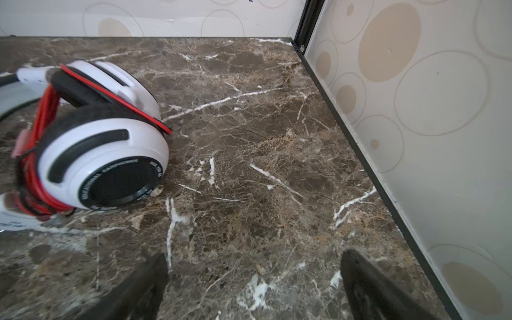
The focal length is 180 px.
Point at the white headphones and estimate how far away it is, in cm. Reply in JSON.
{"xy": [102, 155], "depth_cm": 14.1}
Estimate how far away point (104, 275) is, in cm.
17.4
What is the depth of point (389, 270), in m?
0.217
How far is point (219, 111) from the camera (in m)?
0.295
